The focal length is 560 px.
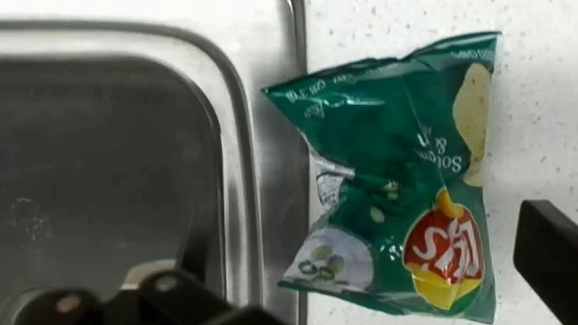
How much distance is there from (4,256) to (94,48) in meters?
0.28

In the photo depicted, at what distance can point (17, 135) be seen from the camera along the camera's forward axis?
17.45 inches

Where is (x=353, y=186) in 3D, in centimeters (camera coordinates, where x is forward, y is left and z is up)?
(27.6, -3.1, -1.2)

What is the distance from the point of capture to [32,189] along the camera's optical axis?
46.0cm

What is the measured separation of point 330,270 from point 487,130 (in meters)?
0.13

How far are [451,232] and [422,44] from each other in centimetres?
10.1

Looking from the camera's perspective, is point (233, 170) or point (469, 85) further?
point (233, 170)

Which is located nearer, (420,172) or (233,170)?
(420,172)

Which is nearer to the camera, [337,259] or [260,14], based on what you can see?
[337,259]

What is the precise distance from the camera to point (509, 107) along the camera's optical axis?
1.010ft

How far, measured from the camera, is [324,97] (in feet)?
0.83

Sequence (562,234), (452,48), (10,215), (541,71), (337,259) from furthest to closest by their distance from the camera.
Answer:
1. (10,215)
2. (541,71)
3. (452,48)
4. (337,259)
5. (562,234)

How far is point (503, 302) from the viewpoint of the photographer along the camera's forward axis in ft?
1.15

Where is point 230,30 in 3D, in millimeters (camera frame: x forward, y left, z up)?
(287, 30, 69)

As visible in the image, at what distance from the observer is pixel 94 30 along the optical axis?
11.39 inches

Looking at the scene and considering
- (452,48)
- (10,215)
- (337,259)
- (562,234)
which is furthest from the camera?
(10,215)

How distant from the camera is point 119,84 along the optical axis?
0.43m

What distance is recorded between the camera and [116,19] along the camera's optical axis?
285 millimetres

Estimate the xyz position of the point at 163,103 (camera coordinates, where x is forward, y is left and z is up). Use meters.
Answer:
(0.432, 0.099, 0.047)

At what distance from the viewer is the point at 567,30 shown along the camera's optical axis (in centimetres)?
29.4

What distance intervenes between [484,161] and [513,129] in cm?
2.3

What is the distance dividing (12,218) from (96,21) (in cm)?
26.2

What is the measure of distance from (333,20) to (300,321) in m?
0.19
